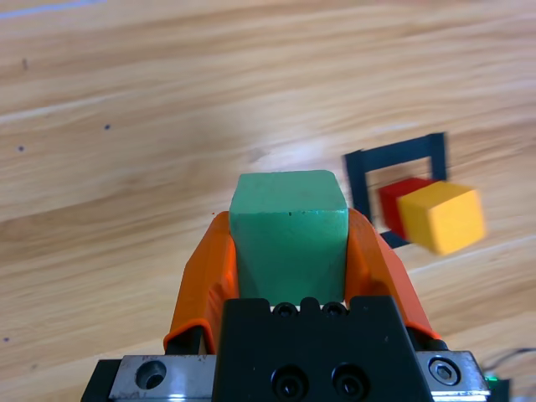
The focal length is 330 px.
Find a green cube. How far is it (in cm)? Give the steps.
Pixel: (287, 215)
Edges: (233, 240), (346, 236)
Apparent span = √((346 - 233)² + (240 - 236)²) = 113 px
Real span ≈ 4.1 cm
Depth = focal length · real span / apparent span = 330 · 4.1 / 113 = 12.0 cm
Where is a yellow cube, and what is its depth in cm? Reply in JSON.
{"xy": [441, 217], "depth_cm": 23.5}
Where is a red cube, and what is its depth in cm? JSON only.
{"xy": [399, 188], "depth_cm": 29.1}
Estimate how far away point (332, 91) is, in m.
0.283
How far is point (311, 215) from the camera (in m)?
0.116
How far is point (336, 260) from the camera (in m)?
0.122
